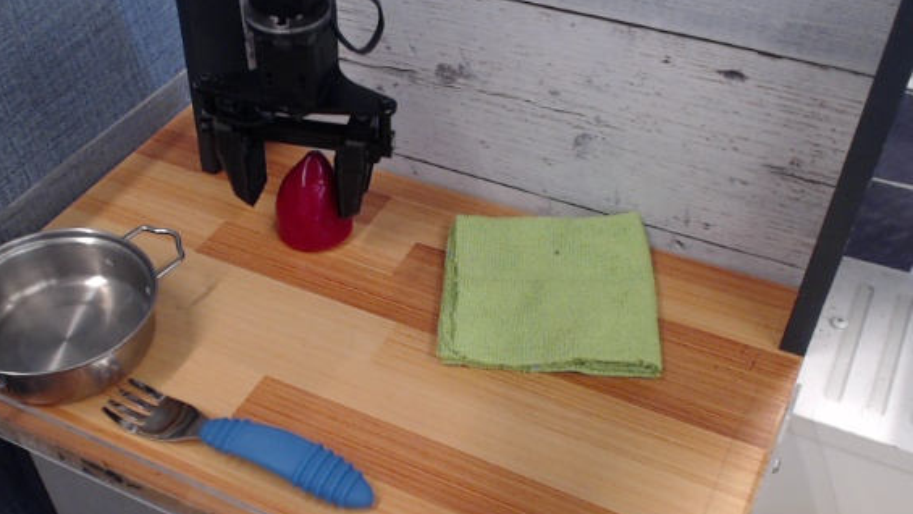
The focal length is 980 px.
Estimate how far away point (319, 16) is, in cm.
44.2
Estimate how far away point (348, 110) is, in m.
0.47
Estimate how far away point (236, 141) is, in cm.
49.3
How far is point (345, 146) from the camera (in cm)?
48.1
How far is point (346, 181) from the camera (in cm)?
49.6
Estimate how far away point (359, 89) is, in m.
0.48
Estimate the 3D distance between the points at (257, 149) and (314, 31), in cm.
9.8
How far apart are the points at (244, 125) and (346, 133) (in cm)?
5.3
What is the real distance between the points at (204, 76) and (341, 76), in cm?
6.9
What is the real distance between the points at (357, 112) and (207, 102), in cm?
8.0
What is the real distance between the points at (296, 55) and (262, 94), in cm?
3.0
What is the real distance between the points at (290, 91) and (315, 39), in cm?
2.8
